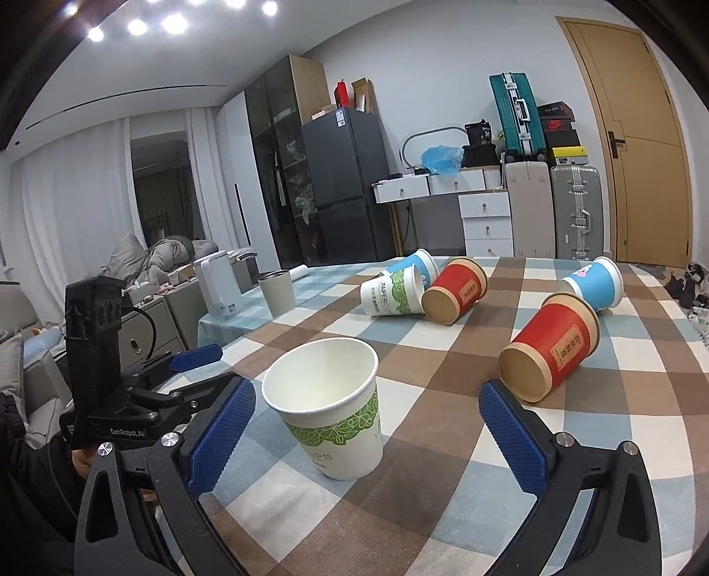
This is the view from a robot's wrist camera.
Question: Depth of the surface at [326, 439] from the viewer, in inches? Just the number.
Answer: 5.5

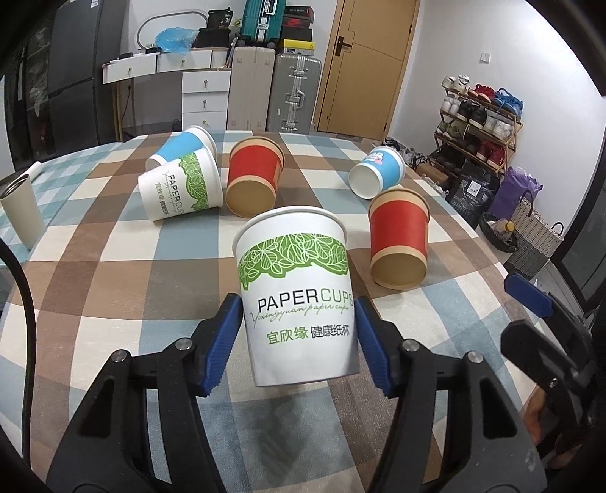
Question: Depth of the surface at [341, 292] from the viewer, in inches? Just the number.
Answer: 4.4

